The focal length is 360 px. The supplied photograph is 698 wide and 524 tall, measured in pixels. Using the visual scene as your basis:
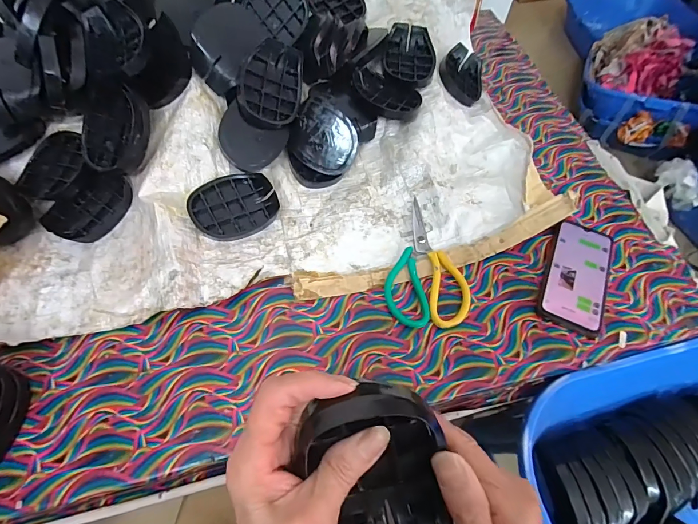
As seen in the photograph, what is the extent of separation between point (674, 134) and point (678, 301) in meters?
1.381

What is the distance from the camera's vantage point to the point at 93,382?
0.403 m

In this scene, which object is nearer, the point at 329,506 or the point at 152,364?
the point at 329,506

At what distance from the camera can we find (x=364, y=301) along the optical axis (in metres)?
0.459

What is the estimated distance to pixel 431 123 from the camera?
1.850ft

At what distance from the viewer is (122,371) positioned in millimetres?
412

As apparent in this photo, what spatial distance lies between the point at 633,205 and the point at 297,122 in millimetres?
524

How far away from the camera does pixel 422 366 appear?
41.8 centimetres

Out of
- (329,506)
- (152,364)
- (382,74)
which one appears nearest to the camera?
(329,506)

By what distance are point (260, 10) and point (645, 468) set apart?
87.0cm

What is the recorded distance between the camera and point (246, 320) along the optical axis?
445mm

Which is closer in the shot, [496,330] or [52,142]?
[496,330]

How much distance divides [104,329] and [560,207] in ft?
2.037

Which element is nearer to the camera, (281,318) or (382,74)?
(281,318)

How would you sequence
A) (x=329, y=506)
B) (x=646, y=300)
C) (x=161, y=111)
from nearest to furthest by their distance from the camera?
1. (x=329, y=506)
2. (x=646, y=300)
3. (x=161, y=111)

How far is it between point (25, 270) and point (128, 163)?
0.626 feet

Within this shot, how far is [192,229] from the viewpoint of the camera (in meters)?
0.484

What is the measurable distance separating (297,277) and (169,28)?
0.383m

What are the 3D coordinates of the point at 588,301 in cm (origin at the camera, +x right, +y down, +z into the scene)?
(30.5, 5.1, 45.7)

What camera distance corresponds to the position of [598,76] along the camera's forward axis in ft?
5.113

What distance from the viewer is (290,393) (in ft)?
0.629

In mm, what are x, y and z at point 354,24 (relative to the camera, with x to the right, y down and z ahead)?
(9, -387, 586)

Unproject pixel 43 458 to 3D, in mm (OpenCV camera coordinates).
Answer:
(-313, 201, 368)
